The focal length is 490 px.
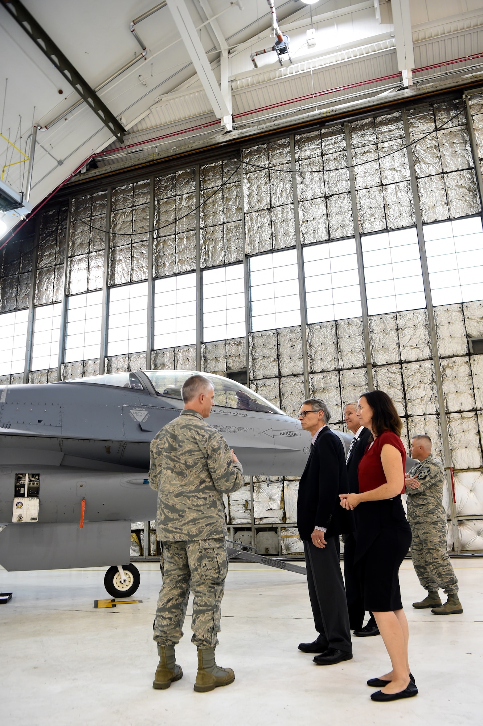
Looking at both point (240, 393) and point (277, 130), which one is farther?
point (277, 130)

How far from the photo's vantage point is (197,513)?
2945 mm

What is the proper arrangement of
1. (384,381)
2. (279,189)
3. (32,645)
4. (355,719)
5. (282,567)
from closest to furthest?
(355,719) < (32,645) < (282,567) < (384,381) < (279,189)

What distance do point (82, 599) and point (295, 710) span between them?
4904mm

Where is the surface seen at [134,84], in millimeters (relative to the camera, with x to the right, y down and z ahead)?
(-3014, -7878, 13820)

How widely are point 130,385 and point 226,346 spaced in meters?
7.86

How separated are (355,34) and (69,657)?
16.0m

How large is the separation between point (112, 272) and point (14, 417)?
1130cm

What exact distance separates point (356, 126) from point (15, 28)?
927 centimetres

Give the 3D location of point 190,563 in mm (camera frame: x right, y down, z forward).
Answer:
(-301, 1184, 2883)

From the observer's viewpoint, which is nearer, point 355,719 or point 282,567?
point 355,719

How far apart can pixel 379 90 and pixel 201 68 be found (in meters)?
5.29

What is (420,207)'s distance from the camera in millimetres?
13383

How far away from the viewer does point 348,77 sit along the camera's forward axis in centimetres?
1448

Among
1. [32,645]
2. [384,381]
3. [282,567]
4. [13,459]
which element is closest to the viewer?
[32,645]

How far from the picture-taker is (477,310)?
40.3ft

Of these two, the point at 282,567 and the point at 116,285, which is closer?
the point at 282,567

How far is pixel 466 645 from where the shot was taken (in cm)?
355

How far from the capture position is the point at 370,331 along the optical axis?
13000 mm

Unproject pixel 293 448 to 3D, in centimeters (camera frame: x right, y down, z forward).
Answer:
(72, 119, 680)

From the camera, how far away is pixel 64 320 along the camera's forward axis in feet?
53.4

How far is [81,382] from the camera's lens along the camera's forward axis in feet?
21.0

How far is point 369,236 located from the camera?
1375 cm
